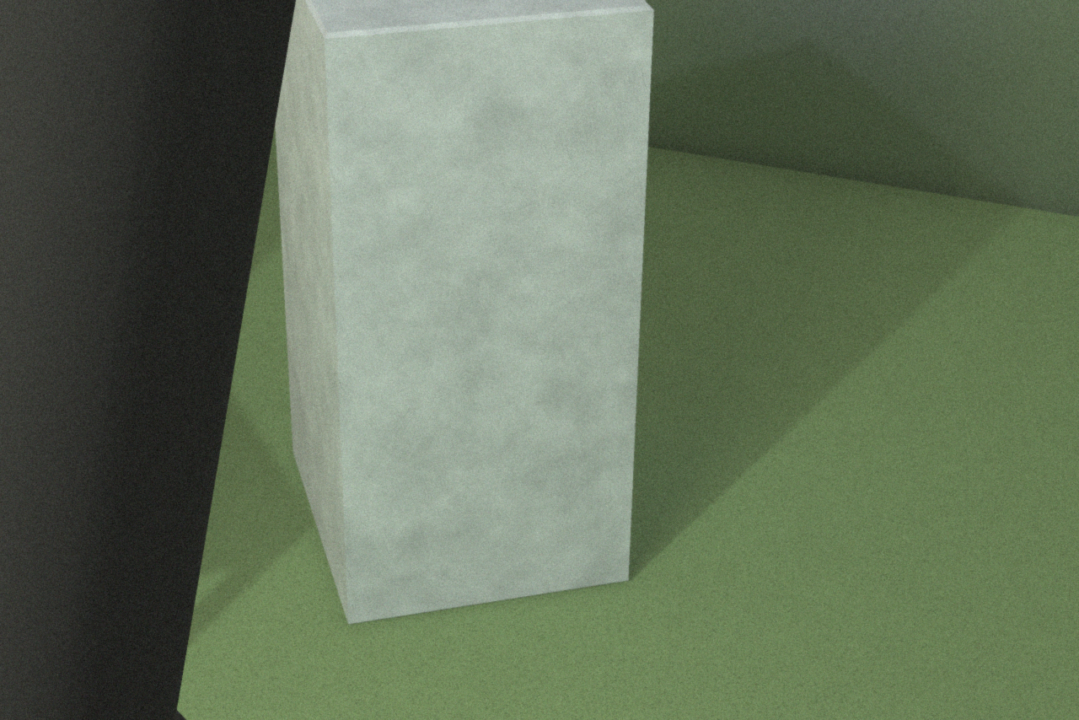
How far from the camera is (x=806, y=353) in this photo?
2.719 m

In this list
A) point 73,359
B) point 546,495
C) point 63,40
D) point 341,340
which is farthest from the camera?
point 546,495

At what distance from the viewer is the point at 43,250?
379mm

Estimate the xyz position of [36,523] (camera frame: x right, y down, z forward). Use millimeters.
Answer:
(-101, 33, 411)

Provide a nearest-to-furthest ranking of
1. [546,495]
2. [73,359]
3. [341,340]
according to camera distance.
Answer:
[73,359], [341,340], [546,495]

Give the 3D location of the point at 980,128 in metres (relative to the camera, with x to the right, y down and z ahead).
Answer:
(0.660, -0.346, 3.074)

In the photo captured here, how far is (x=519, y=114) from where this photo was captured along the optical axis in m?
1.953

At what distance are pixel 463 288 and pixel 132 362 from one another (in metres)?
1.639

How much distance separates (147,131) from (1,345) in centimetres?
5.7

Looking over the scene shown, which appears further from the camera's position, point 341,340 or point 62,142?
point 341,340

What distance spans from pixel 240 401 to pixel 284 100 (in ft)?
1.785

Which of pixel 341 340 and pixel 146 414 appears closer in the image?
pixel 146 414

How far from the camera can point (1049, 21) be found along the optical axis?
296.0cm

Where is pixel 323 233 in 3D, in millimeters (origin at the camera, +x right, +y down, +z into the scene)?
(-212, -124, 2020)

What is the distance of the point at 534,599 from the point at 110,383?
1871 mm

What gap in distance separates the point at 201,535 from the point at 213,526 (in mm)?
1942

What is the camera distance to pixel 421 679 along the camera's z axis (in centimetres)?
212.5

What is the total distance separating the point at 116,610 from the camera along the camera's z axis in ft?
1.404

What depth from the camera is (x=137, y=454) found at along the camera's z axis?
407 millimetres

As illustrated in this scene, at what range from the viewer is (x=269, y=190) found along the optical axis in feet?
10.244

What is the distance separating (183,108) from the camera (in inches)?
14.45

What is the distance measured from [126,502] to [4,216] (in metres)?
0.066
